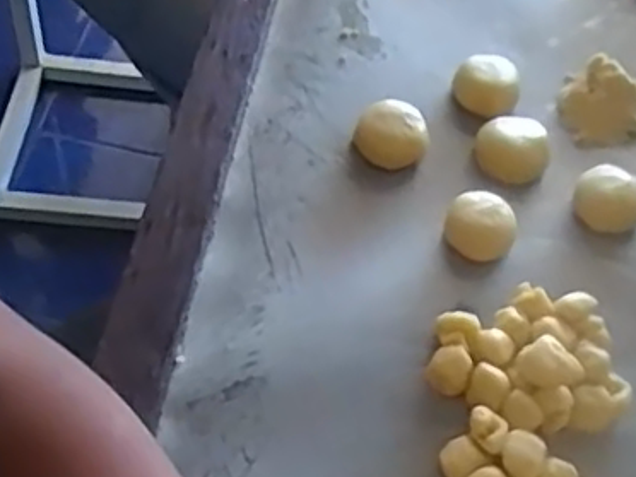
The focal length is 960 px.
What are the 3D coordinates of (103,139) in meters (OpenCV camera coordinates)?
(-0.319, -0.148, 1.420)

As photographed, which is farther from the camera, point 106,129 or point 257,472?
point 106,129

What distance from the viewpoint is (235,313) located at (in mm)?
477

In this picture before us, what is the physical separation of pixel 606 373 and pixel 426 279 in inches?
3.91

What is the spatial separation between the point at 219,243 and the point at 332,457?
12.5 centimetres

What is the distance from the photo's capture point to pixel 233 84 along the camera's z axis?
552 mm

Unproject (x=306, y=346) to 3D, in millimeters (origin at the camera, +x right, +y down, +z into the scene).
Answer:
(-5, 53, 474)

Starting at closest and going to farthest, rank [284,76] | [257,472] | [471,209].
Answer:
[257,472] → [471,209] → [284,76]

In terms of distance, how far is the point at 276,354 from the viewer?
46.9cm

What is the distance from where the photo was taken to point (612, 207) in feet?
1.718

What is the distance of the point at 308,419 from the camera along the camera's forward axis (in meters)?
0.452

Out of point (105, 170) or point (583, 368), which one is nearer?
point (583, 368)

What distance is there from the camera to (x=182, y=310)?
467mm

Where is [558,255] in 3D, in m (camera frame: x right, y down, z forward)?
(0.130, 0.009, 0.521)

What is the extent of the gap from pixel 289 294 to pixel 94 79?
40.34 inches

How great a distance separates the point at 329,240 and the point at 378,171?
0.177ft

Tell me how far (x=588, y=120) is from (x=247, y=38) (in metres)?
0.212

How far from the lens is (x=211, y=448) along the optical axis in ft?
1.437

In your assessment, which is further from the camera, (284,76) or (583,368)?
(284,76)

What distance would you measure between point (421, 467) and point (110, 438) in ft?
0.510

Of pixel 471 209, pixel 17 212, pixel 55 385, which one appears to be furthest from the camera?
pixel 17 212

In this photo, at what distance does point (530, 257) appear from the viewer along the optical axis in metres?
0.515

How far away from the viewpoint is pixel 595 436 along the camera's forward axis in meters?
0.454
